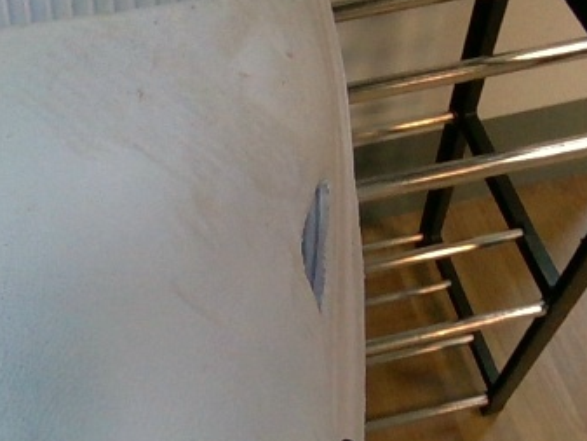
Input: the depth at point (188, 210)? In cm, please. A rough figure will do.
Output: 8
Input: From the camera, how far is point (44, 244)? In cm, please. A rough figure will do.
Output: 7
Input: Which is the closer of the two, point (188, 372) or point (514, 422)?
Output: point (188, 372)
Input: From this vantage point, how far off is point (173, 232)? In cm, please. A rough figure will do.
Output: 8
Input: Is the camera more than 4 centimetres away from point (11, 337)? (Y/N)
Output: Y
Input: Can you tell how far point (147, 230) is from the camera? In cm, please. A rough figure will do.
Output: 8
